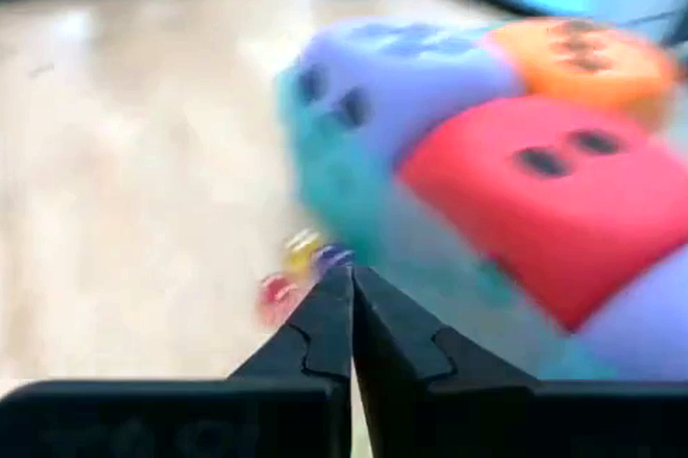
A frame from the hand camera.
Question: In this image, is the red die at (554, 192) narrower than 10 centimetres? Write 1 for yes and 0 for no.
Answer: 1

